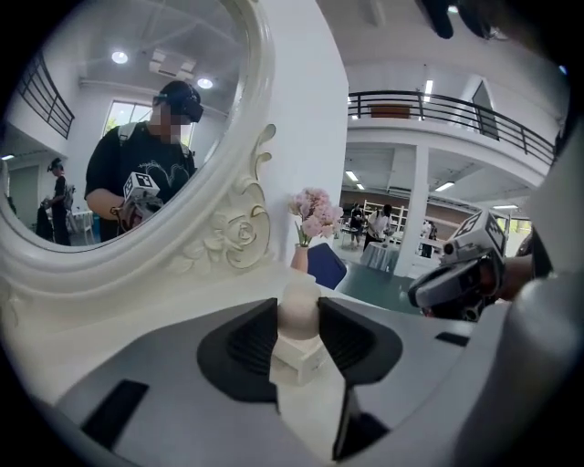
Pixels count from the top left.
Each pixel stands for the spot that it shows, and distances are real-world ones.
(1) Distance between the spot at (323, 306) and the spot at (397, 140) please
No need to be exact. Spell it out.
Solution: three thousand sixty-four millimetres
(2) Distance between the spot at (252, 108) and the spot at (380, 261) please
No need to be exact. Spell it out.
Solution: two thousand six hundred forty-six millimetres
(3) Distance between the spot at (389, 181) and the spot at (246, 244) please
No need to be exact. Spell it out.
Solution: four thousand six hundred fifty-seven millimetres
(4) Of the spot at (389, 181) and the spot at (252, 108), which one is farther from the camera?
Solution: the spot at (389, 181)
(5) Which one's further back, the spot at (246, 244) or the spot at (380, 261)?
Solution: the spot at (380, 261)
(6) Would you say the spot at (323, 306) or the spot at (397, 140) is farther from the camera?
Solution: the spot at (397, 140)
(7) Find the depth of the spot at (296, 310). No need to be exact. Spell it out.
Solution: ninety-five millimetres
